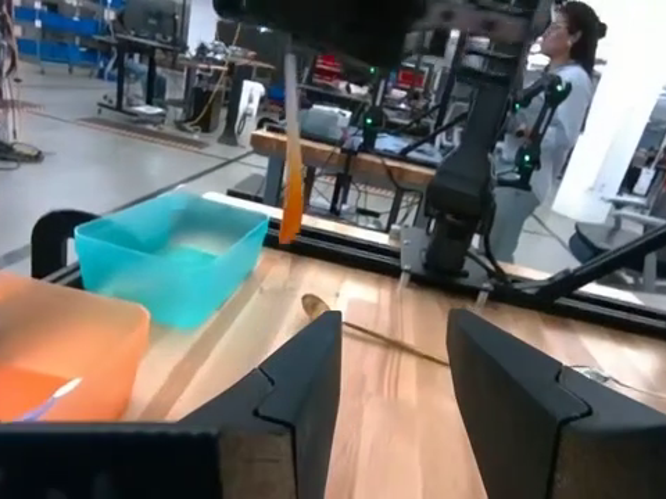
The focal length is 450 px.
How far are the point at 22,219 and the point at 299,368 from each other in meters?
3.017

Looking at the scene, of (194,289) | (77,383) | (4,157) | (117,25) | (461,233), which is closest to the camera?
(77,383)

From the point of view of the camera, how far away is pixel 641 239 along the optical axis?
1.829 ft

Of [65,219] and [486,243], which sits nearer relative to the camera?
[65,219]

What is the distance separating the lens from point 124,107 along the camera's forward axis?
17.028 ft

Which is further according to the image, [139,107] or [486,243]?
[139,107]

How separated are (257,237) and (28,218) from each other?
264.0 cm

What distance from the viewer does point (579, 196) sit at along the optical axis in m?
4.150

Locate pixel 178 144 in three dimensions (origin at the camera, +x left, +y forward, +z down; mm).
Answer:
(1612, 4818, -1097)

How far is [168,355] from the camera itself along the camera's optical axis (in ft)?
1.214

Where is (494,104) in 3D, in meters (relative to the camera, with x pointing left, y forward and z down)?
(-0.193, 0.525, -0.173)

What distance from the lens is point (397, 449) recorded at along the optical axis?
1.045 feet

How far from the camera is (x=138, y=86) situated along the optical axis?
5.234 meters

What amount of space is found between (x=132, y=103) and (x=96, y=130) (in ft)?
2.612

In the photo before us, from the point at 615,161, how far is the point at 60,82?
6.218 metres

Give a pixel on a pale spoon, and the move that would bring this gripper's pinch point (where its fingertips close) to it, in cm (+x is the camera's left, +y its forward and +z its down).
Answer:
(53, 402), offset (14.7, 10.7, 5.2)

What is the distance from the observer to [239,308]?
0.462m

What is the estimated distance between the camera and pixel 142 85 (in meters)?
5.225

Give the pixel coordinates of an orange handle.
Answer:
[290, 153]
